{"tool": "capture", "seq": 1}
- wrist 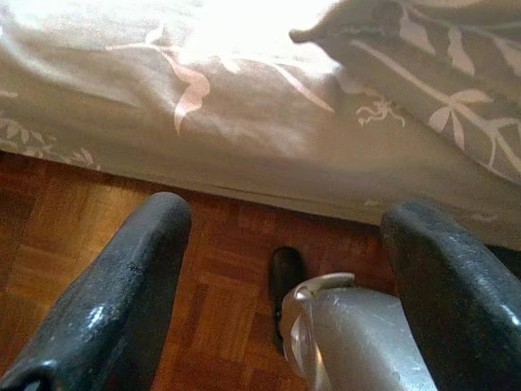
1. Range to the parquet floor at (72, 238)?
about 72.1 cm
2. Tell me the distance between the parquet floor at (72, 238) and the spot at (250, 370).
about 46.7 cm
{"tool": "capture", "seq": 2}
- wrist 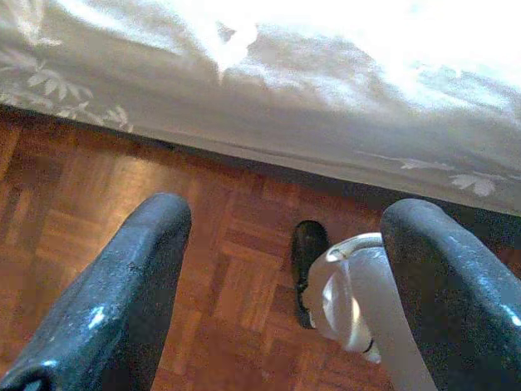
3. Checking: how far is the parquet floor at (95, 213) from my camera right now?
about 73.3 cm
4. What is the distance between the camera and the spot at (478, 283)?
about 6.2 cm
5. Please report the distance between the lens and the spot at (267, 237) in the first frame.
about 70.1 cm
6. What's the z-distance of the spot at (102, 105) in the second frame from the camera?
about 41.7 cm
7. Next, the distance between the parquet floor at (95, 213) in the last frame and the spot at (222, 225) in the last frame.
about 28.5 cm
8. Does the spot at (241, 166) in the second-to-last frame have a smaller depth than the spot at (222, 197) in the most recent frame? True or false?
true
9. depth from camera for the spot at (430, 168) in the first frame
about 26.8 cm
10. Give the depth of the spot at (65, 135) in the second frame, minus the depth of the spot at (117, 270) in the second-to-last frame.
69.4 cm
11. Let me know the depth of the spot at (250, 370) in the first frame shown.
about 67.0 cm
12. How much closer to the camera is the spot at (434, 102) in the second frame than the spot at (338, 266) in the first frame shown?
43.4 cm
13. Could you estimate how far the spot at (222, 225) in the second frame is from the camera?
about 70.9 cm
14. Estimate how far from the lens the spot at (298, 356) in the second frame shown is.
about 67.7 cm
